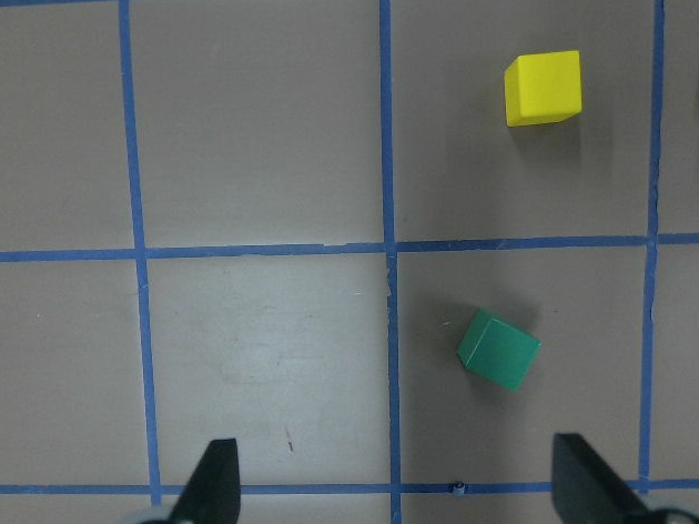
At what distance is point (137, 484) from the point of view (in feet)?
1.69

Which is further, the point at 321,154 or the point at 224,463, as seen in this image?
the point at 321,154

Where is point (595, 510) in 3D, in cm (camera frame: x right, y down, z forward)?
(5.7, 5.7, 11.8)

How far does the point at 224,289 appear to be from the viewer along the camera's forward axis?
1.612ft

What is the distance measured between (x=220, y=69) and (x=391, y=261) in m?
0.24

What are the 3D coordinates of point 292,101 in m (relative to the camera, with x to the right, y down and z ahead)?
(-0.052, -0.147, 0.472)

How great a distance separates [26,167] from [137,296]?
16.0 centimetres

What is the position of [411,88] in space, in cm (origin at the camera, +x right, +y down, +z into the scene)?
(5.6, -15.8, 46.7)

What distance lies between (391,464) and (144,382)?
0.833ft

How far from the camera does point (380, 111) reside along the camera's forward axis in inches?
18.51

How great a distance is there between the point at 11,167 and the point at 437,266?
41.4 cm

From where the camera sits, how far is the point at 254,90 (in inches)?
18.59

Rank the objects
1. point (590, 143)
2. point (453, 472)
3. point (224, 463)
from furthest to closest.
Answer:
point (453, 472) > point (590, 143) > point (224, 463)

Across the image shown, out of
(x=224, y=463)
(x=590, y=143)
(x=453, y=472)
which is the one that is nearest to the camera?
(x=224, y=463)

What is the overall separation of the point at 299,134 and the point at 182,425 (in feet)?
1.00

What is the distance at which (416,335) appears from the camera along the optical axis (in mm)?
489

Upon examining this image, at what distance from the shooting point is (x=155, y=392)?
1.654 feet

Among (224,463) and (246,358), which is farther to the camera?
(246,358)

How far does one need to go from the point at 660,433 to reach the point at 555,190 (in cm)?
25.6

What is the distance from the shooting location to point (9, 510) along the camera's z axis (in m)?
0.52

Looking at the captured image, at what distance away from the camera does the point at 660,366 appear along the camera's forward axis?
0.48 m

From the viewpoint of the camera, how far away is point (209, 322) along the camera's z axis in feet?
1.62
